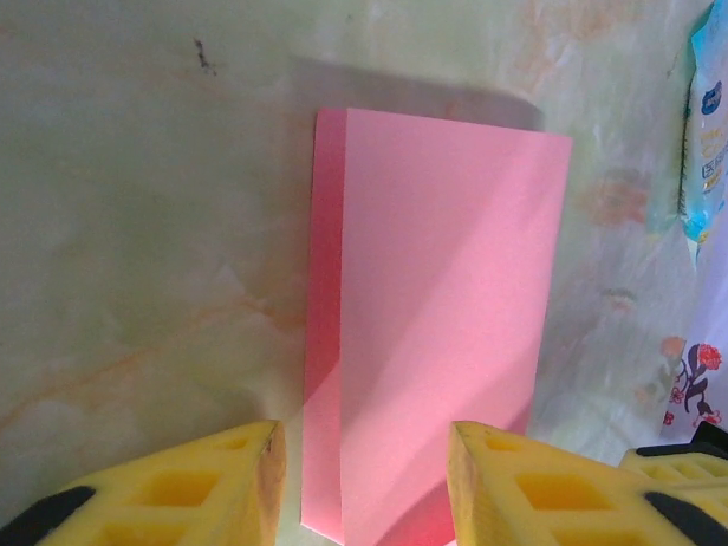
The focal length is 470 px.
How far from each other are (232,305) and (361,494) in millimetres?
54

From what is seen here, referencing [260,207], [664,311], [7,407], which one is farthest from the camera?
[664,311]

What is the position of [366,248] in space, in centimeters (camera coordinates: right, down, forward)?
(0.1, -0.5, 9.3)

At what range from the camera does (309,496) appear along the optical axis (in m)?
0.108

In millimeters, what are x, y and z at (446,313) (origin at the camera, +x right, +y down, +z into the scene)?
(21, 10, 117)

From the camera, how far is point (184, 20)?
0.217 feet

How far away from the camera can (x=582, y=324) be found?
0.774ft

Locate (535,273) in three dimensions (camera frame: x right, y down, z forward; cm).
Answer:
(5.5, 0.0, 14.9)

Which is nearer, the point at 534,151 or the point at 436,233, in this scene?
the point at 436,233

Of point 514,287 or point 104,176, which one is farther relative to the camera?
point 514,287

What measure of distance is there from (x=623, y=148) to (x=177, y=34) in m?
0.217

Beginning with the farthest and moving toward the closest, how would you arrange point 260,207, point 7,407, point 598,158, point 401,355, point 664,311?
point 664,311, point 598,158, point 401,355, point 260,207, point 7,407

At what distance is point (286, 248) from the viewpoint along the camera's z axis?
89 millimetres

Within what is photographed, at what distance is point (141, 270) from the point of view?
70 mm

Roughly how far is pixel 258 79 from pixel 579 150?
14.8cm

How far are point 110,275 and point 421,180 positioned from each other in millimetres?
63

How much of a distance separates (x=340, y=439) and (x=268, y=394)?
0.059 feet

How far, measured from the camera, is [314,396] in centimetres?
10.0

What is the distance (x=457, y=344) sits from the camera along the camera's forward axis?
12.4 cm

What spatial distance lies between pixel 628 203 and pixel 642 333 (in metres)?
0.151

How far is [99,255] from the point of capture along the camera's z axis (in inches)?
2.58

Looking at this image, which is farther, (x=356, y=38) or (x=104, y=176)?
(x=356, y=38)

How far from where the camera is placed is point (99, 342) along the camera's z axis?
68 millimetres
